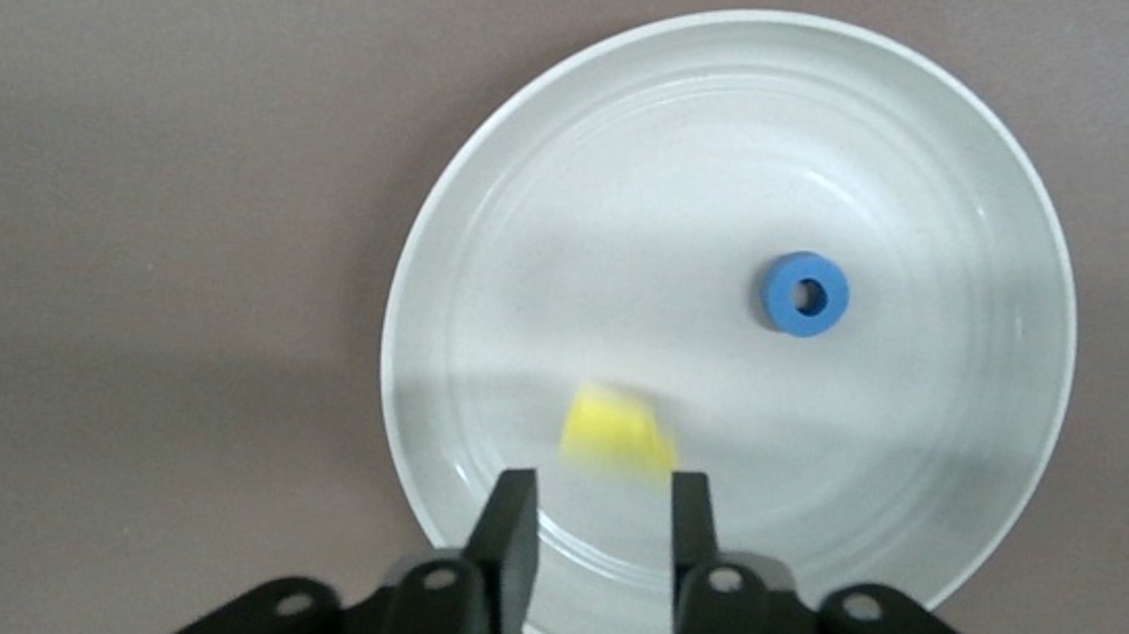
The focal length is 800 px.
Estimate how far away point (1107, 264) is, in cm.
26.1
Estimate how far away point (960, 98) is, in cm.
21.8
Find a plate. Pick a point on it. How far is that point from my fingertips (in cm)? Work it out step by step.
Where the fingertips would meet: at (607, 521), depth ≈ 16.4 cm
Plate: at (597, 241), depth ≈ 23.4 cm
Forward = object depth - fingertip depth = 23.4 - 16.4 = 7.0 cm
Right of the fingertips ≈ -0.7 cm
Down from the fingertips ≈ -5.6 cm
Total distance = √(forward² + right² + down²) = √(7.0² + (-0.7)² + (-5.6)²) = 9.0 cm
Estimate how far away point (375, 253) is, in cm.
23.4
